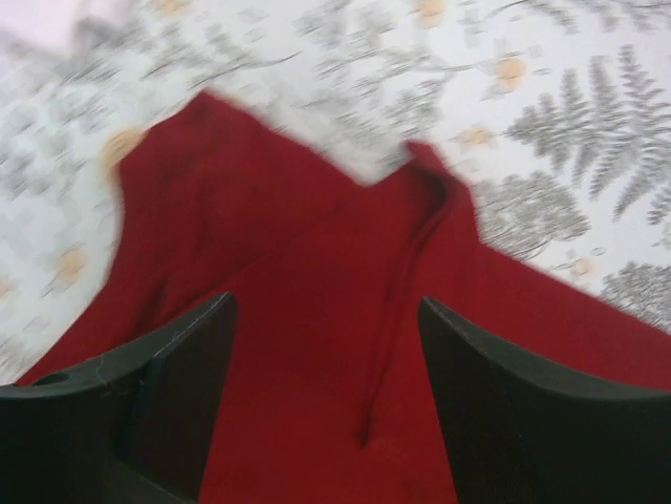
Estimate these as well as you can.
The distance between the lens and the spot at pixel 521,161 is 24 cm.
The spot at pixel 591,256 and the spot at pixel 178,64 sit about 26 cm from each other.
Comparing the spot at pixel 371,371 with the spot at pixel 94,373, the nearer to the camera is the spot at pixel 94,373.
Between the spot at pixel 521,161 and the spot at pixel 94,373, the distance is 23 cm.
